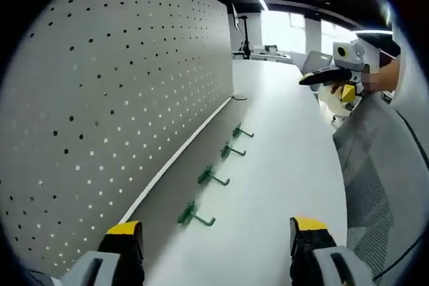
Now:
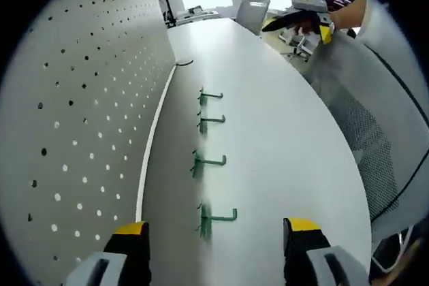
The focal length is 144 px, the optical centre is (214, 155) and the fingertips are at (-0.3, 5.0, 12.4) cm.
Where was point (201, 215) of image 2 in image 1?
[187, 209]
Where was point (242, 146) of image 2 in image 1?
[247, 177]
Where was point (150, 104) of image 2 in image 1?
[189, 125]
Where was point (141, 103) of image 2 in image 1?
[182, 122]
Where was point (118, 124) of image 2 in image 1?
[154, 131]
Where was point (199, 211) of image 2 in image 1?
[187, 205]
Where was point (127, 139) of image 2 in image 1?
[158, 145]
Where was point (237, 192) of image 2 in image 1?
[226, 208]
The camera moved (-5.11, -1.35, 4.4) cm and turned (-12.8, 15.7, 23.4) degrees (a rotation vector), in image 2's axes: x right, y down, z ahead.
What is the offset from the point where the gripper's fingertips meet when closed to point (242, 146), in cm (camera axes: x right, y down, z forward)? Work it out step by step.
In image 1: (247, 177)
Lens distortion: small
Without the rotation = (247, 177) rotated by (12.8, -15.7, -23.4) degrees = (207, 139)
Disparity in x = 207 - 242 = -35 px
Pixels from centre = 207 - 214 = -7 px
Depth = (focal length * move right - pixels from centre * move ahead) / disparity = (144 * (-5.11) - (-7) * 4.4) / (-35) = (-735.84 - (-30.8)) / (-35) = -705.04 / (-35) = 20.1 cm
Right of the camera = (x - centre x) * depth / focal length = (242 - 214) * 20.1 / 144 = 3.9 cm
Down from the camera = (y - centre y) * depth / focal length = (146 - 155) * 20.1 / 144 = -1.3 cm
Offset = (right, down, depth) - fingertips = (3.9, -1.3, 20.1) - (-0.3, 5.0, 12.4) = (4.2, -6.3, 7.7) cm
If I closed now, would that point be between the fingertips? no
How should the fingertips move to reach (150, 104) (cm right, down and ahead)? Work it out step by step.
In image 1: (189, 125)
Lens distortion: too large to triangulate
Depth ~ 23.8 cm
Right of the camera ~ -12.1 cm
Down from the camera ~ -9.5 cm
Offset = (right, down, depth) - fingertips = (-12.1, -9.5, 23.8) - (-0.3, 5.0, 12.4) = (-11.8, -14.5, 11.4) cm
If I closed now, would that point be between the fingertips? no
